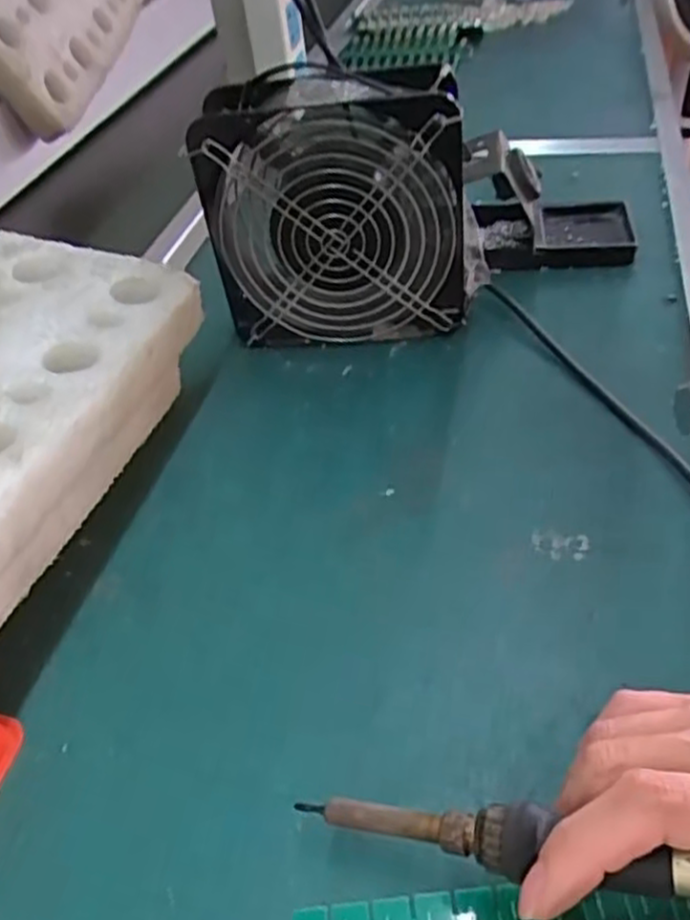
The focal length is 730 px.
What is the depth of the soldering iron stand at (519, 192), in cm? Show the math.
Opposite edges: (471, 206), (627, 207)
Actual size ≈ 11.4 cm
Size in the image = √((627 − 471)² + (207 − 206)²) = 156 px
Depth = focal length × actual size ÷ size in the image = 730 × 11.4 ÷ 156 = 53.3 cm
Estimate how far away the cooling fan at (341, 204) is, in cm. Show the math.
Opposite edges: (325, 64), (325, 343)
Actual size ≈ 17.3 cm
Size in the image = 343 − 64 = 279 px
Depth = focal length × actual size ÷ size in the image = 730 × 17.3 ÷ 279 = 45.3 cm
